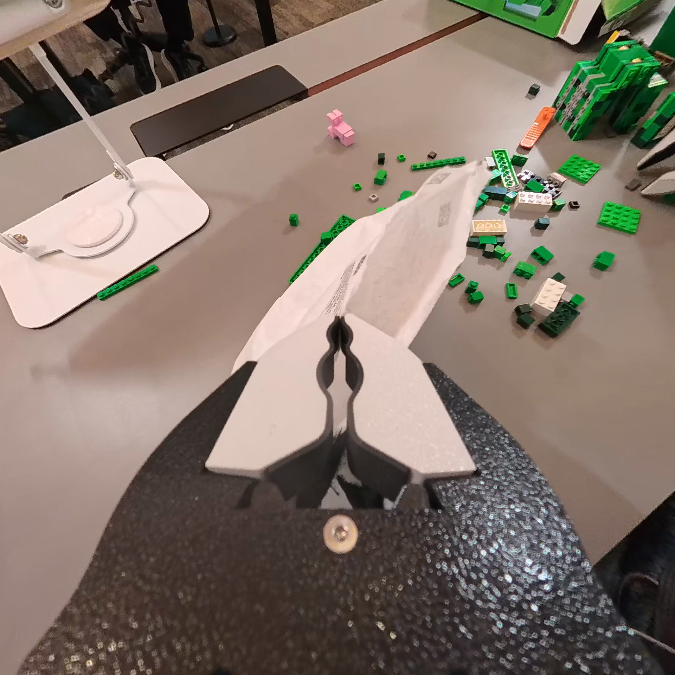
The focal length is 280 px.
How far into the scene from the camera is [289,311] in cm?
17.3

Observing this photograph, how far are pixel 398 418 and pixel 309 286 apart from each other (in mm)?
106

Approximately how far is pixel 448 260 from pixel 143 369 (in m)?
0.272

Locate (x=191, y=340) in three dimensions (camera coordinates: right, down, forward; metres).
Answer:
(-0.139, 0.003, 0.270)

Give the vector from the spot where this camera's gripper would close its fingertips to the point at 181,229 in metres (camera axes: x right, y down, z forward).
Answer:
(-0.179, -0.115, 0.180)

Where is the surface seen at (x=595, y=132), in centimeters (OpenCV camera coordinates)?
(31.4, -24.9, 34.4)

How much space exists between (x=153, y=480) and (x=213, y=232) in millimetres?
320

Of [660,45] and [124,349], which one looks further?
[660,45]

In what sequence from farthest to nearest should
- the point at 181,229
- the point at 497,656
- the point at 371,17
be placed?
1. the point at 371,17
2. the point at 181,229
3. the point at 497,656

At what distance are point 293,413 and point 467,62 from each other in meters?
0.595

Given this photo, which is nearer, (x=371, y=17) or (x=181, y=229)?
(x=181, y=229)

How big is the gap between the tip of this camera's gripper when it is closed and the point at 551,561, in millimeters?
112

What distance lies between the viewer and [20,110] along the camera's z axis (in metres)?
1.350

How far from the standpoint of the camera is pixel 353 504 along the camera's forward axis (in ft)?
0.676

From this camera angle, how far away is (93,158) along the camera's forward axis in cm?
39.4

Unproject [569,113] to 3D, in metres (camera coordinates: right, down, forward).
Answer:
(0.278, -0.268, 0.340)

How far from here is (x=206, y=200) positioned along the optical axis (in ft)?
1.134

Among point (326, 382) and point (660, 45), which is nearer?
point (326, 382)

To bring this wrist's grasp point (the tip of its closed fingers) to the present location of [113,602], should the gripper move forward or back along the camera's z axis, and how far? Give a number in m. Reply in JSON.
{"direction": "back", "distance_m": 0.102}

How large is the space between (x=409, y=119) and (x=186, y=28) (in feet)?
6.650

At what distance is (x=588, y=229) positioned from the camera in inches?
11.37

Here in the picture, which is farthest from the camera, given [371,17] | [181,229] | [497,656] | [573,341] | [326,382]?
[371,17]

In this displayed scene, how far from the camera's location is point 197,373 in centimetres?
25.6

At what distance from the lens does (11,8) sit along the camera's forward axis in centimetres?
19.0

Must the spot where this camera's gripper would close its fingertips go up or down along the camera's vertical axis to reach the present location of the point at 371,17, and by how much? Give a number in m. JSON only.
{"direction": "up", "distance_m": 0.559}

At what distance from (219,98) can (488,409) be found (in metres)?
0.559

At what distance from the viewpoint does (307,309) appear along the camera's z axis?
6.04 inches
